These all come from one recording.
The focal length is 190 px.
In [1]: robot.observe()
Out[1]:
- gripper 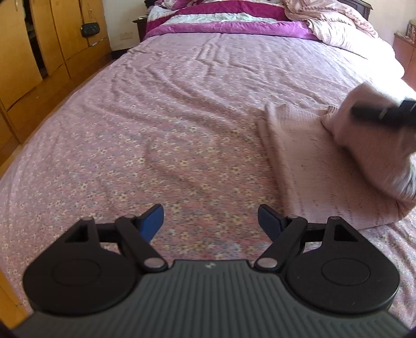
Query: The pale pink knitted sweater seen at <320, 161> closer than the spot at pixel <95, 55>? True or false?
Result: true
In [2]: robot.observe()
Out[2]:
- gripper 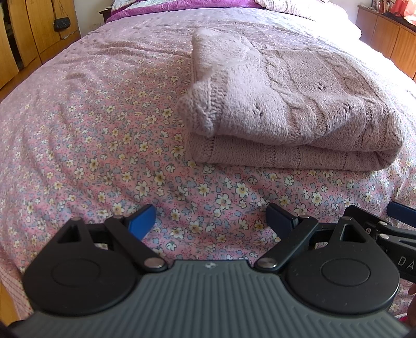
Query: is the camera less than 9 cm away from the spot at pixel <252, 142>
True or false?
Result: false
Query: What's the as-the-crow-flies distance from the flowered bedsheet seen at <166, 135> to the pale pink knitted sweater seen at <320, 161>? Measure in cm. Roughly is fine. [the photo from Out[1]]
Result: Roughly 23 cm.
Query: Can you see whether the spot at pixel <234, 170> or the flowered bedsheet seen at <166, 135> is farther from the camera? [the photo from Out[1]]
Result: It would be the flowered bedsheet seen at <166, 135>.
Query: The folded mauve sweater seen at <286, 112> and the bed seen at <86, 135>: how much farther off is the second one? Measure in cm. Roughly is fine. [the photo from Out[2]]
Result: Roughly 6 cm.
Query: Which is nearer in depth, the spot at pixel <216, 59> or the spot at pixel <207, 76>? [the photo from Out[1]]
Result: That's the spot at pixel <207, 76>.
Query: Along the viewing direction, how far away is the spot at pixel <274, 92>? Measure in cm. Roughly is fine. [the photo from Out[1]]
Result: The depth is 40 cm.
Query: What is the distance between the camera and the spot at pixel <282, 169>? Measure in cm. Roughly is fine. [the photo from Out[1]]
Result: I'd estimate 22 cm.
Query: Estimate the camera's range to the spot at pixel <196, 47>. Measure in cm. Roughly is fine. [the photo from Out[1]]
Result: About 71 cm from the camera.
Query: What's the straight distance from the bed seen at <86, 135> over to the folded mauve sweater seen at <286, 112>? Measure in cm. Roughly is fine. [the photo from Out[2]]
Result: Straight line: 19 cm.
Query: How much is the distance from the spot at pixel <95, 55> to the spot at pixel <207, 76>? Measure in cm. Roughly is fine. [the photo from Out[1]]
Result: Roughly 210 cm.
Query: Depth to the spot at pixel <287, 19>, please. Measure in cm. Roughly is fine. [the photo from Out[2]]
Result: The spot at pixel <287, 19> sits about 74 cm away.
